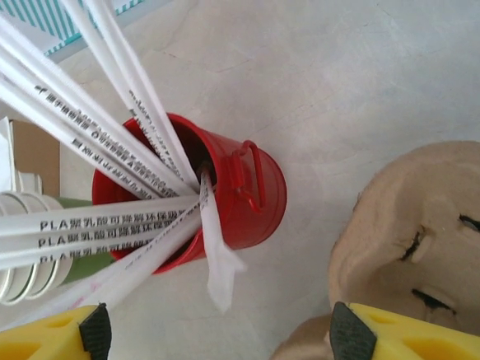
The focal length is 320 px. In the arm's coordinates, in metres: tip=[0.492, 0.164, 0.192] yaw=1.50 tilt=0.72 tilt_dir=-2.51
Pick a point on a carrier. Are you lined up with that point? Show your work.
Carrier: at (412, 223)
Spot straight below the gripper: (333, 258)
Error right in the picture ≈ 0.051 m
Error up in the picture ≈ 0.027 m
Picture right, in the arm's axes = (cos(yaw), sin(yaw)) = (cos(1.50), sin(1.50)) = (0.071, 0.997)
Picture up, in the arm's axes = (-sin(yaw), cos(yaw)) = (-0.997, 0.071)
Move = error right · picture right + error up · picture up = 0.051 · (0.071, 0.997) + 0.027 · (-0.997, 0.071) = (-0.023, 0.053) m
New position = tip + move = (0.492, 0.164) + (-0.023, 0.053) = (0.469, 0.217) m
Length of the move = √((-0.023)² + 0.053²) = 0.058 m
Lined up (within 0.02 m)? 0.058 ≥ 0.02, so no
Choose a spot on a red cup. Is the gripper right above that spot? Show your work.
Red cup: at (255, 198)
Spot straight below the gripper: (333, 258)
Error right in the picture ≈ -0.030 m
Error up in the picture ≈ 0.042 m
Picture right, in the arm's axes = (cos(yaw), sin(yaw)) = (cos(1.50), sin(1.50)) = (0.071, 0.997)
Picture up, in the arm's axes = (-sin(yaw), cos(yaw)) = (-0.997, 0.071)
Move = error right · picture right + error up · picture up = -0.030 · (0.071, 0.997) + 0.042 · (-0.997, 0.071) = (-0.044, -0.027) m
New position = tip + move = (0.492, 0.164) + (-0.044, -0.027) = (0.448, 0.137) m
Length of the move = √((-0.044)² + (-0.027)²) = 0.052 m
Lined up (within 0.02 m)? 0.052 ≥ 0.02, so no
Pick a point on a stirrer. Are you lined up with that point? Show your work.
Stirrer: at (79, 225)
Spot straight below the gripper: (333, 258)
Error right in the picture ≈ -0.120 m
Error up in the picture ≈ 0.027 m
Picture right, in the arm's axes = (cos(yaw), sin(yaw)) = (cos(1.50), sin(1.50)) = (0.071, 0.997)
Picture up, in the arm's axes = (-sin(yaw), cos(yaw)) = (-0.997, 0.071)
Move = error right · picture right + error up · picture up = -0.120 · (0.071, 0.997) + 0.027 · (-0.997, 0.071) = (-0.035, -0.118) m
New position = tip + move = (0.492, 0.164) + (-0.035, -0.118) = (0.457, 0.046) m
Length of the move = √((-0.035)² + (-0.118)²) = 0.123 m
Lined up (within 0.02 m)? 0.123 ≥ 0.02, so no
